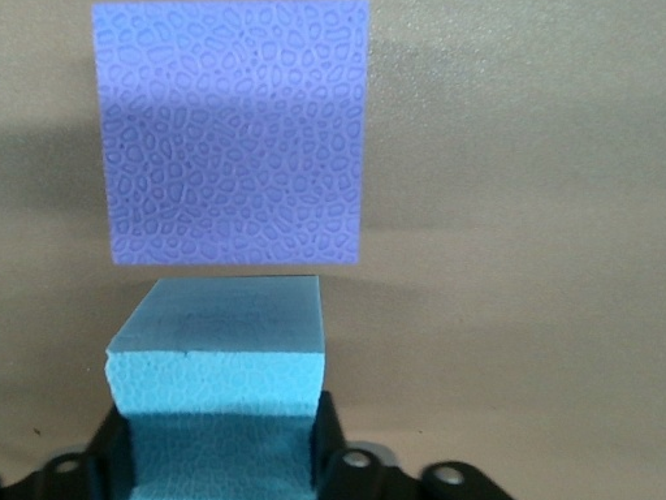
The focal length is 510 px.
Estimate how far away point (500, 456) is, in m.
0.204
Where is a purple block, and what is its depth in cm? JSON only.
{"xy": [232, 100], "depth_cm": 10.8}
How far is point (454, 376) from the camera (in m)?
0.195
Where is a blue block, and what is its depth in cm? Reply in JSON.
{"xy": [217, 362], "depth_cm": 13.0}
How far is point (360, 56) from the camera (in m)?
0.104
